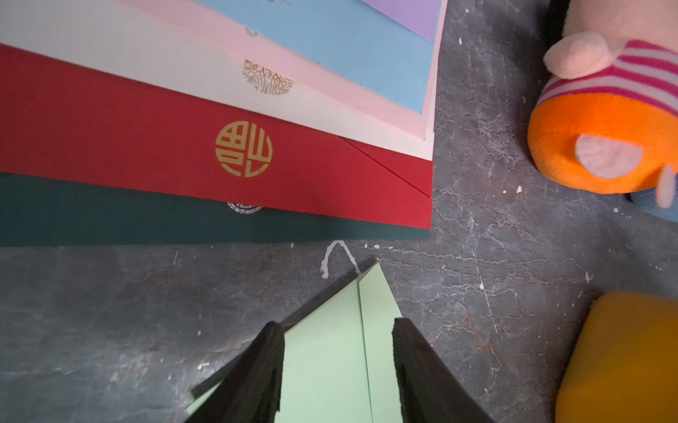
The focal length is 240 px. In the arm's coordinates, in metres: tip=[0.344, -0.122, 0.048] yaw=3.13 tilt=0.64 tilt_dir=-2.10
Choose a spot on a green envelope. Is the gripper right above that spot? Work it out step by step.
Green envelope: pixel (326, 366)
Where the gripper would land: (315, 306)
Error right in the image ≈ 0.007 m
Error up in the image ≈ -0.031 m
Image right, in the arm's axes = (cos(yaw), sin(yaw)) = (cos(3.13), sin(3.13)) = (-1.000, 0.012)
Image up, in the arm's axes = (-sin(yaw), cos(yaw)) = (-0.012, -1.000)
Move = error right * image right + error up * image up = 0.007 * (-1.000, 0.012) + (-0.031) * (-0.012, -1.000) = (-0.007, 0.031) m
Target = tip + move = (0.344, -0.122) + (-0.007, 0.031) = (0.337, -0.091) m
Distance to move = sqrt((-0.007)^2 + 0.031^2) = 0.032 m
Lined up (within 0.02 m)? 0.032 >= 0.02, so no
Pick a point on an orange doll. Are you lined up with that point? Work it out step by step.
Orange doll: pixel (594, 139)
Where the gripper would land: (315, 306)
Error right in the image ≈ 0.154 m
Error up in the image ≈ 0.087 m
Image right, in the arm's axes = (cos(yaw), sin(yaw)) = (cos(3.13), sin(3.13)) = (-1.000, 0.012)
Image up, in the arm's axes = (-sin(yaw), cos(yaw)) = (-0.012, -1.000)
Move = error right * image right + error up * image up = 0.154 * (-1.000, 0.012) + 0.087 * (-0.012, -1.000) = (-0.155, -0.085) m
Target = tip + move = (0.344, -0.122) + (-0.155, -0.085) = (0.189, -0.207) m
Distance to move = sqrt((-0.155)^2 + (-0.085)^2) = 0.177 m
Lined up (within 0.02 m)? 0.177 >= 0.02, so no
